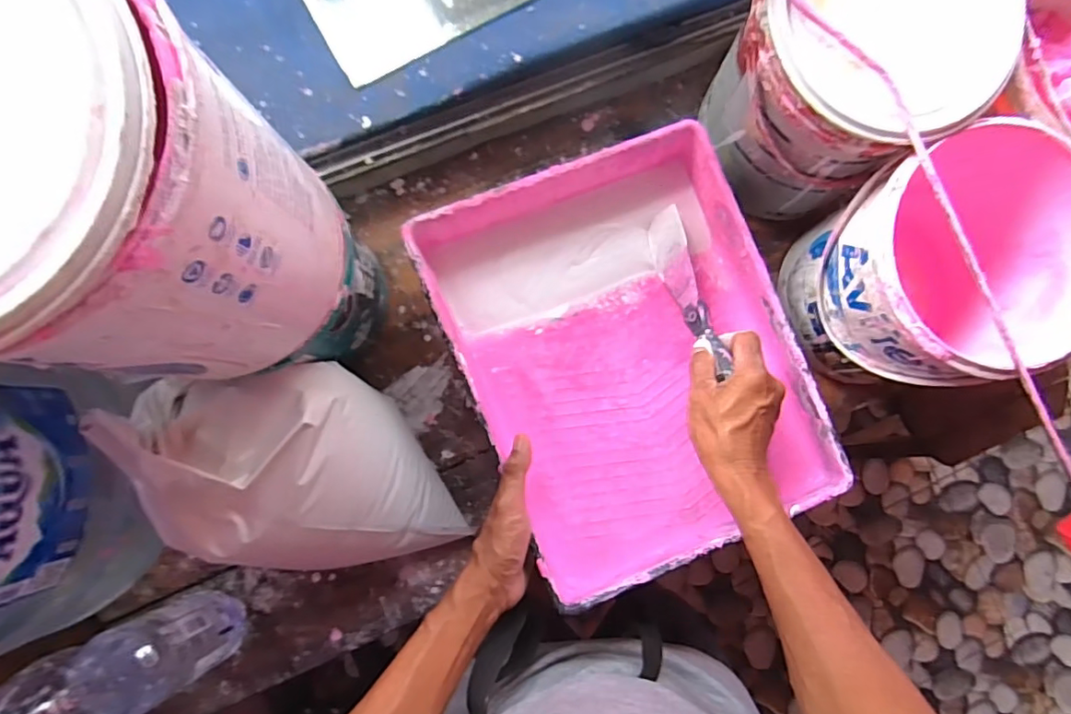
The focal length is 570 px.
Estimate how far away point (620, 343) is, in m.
0.472
